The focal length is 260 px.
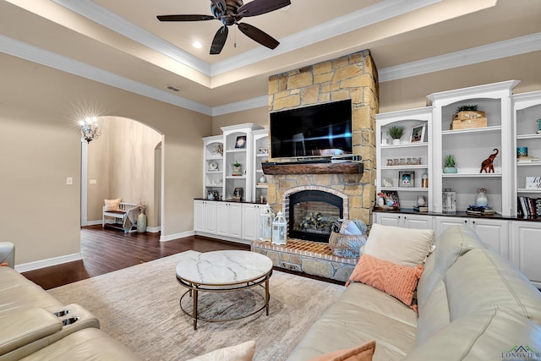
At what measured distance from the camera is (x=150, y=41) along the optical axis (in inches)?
152

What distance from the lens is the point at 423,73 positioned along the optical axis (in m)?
3.92

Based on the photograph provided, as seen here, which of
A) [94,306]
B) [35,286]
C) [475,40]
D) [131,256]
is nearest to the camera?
[35,286]

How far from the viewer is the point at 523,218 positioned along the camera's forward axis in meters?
2.92

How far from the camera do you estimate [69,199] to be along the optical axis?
3994mm

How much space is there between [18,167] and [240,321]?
370cm

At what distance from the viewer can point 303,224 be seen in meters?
4.39

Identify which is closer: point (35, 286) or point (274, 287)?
point (35, 286)

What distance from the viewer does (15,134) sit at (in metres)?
3.48

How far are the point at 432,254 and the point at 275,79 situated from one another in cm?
356

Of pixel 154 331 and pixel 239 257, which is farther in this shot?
pixel 239 257

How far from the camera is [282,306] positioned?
2576 millimetres

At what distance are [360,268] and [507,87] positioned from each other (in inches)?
118

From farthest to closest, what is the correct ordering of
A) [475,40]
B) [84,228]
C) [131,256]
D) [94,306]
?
[84,228] → [131,256] → [475,40] → [94,306]

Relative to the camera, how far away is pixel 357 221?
3.54 m

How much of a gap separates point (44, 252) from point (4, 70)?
253cm

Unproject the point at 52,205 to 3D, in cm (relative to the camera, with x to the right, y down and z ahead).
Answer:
(-324, 38, 381)

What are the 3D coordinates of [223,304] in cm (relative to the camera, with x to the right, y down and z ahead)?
(-47, 126, 259)

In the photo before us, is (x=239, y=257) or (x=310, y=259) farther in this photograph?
(x=310, y=259)

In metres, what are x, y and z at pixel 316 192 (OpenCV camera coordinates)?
(0.75, 0.19, 4.16)

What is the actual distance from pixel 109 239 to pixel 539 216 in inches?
278

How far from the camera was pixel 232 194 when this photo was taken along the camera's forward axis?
5.98 m

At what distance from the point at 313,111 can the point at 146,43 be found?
270cm
